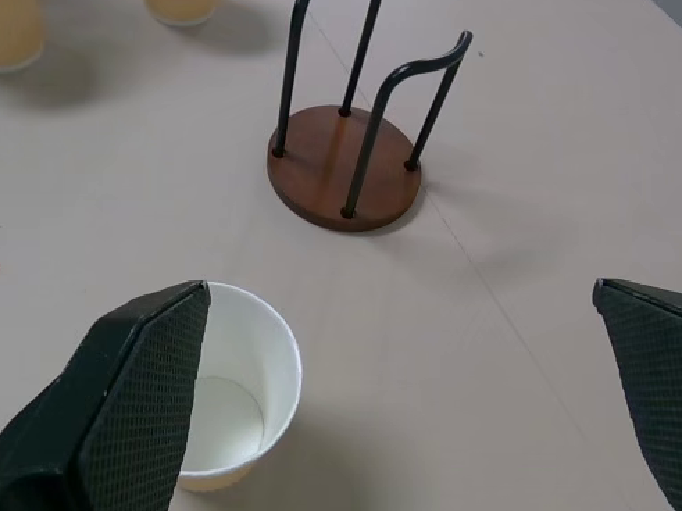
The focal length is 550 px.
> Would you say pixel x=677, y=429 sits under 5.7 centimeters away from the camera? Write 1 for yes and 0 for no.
0
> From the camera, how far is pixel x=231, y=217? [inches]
Estimated at 13.3 inches.
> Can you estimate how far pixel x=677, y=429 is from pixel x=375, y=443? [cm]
Around 21.6 centimeters.
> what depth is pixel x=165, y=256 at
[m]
Looks like 0.316 meters.
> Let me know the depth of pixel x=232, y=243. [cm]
Approximately 32.9 centimeters.
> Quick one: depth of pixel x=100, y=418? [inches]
Pixel x=100, y=418 sits about 2.4 inches away.
